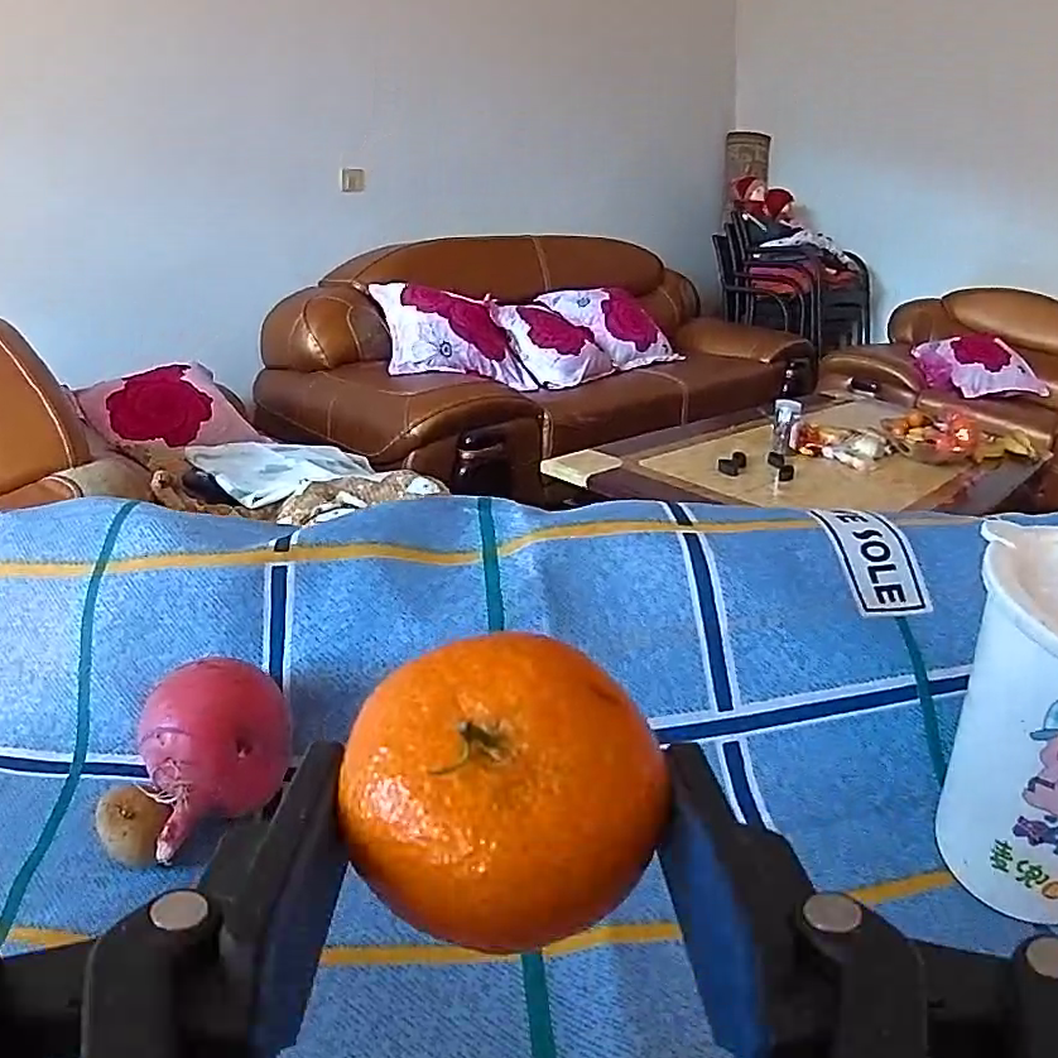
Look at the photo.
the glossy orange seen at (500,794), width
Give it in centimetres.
Roughly 4.3 centimetres
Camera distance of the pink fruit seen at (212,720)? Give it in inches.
Roughly 8.5 inches
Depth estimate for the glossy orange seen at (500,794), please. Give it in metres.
Roughly 0.093 metres
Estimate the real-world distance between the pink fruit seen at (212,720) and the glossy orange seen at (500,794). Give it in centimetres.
Roughly 15.1 centimetres
